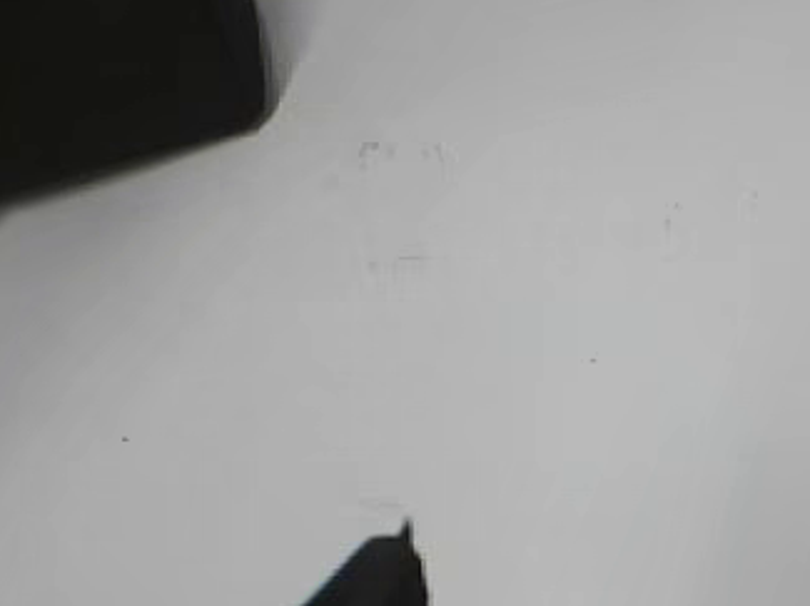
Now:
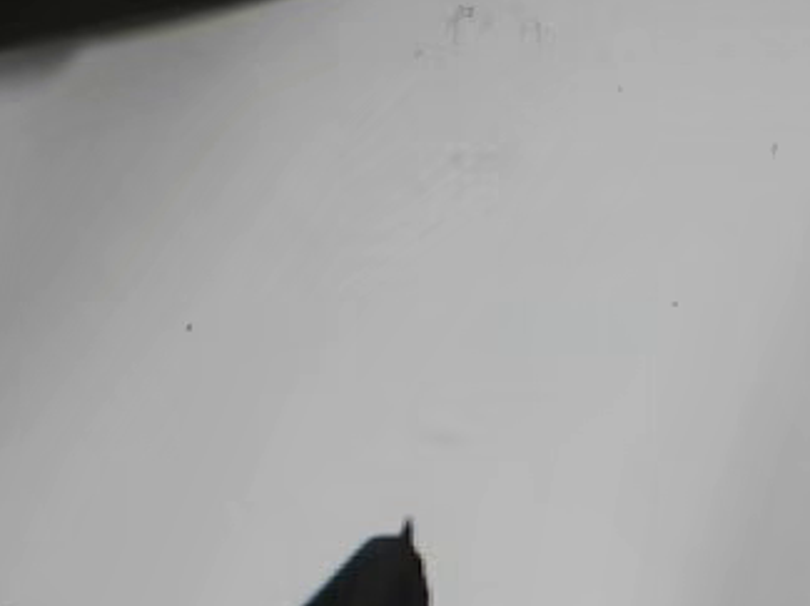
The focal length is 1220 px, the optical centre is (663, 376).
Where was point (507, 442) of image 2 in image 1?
[448, 502]
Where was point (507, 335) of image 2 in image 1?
[438, 408]
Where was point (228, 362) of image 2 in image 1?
[165, 467]
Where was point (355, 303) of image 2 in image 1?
[287, 398]
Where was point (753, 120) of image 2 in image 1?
[646, 202]
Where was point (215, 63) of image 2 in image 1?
[138, 212]
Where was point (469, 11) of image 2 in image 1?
[375, 144]
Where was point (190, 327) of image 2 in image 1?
[126, 440]
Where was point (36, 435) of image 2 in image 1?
out of view
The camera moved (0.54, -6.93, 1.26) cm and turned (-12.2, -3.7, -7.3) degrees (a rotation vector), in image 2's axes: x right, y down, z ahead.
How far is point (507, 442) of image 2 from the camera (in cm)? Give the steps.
Match in image 1: (448, 502)
Lens distortion: small
Corrected for the turn = (448, 502) rotated by (12.2, 3.7, 7.3) degrees = (530, 219)
Parallax in y = 219 − 442 = -223 px
Pixels from centre = 219 − 376 = -157 px
Depth = (focal length × move down − pixels from centre × move ahead) / parallax = (1220 × (-6.93) − (-157) × 1.26) / (-223) = (-8454.6 − (-197.82)) / (-223) = -8256.78 / (-223) = 37.0 cm
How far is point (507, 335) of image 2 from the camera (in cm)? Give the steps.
Match in image 1: (438, 408)
Lens distortion: small
Corrected for the turn = (438, 408) rotated by (12.2, 3.7, 7.3) degrees = (530, 123)
Parallax in y = 123 − 335 = -212 px
Pixels from centre = 123 − 376 = -253 px
Depth = (focal length × move down − pixels from centre × move ahead) / parallax = (1220 × (-6.93) − (-253) × 1.26) / (-212) = (-8454.6 − (-318.78)) / (-212) = -8135.82 / (-212) = 38.4 cm
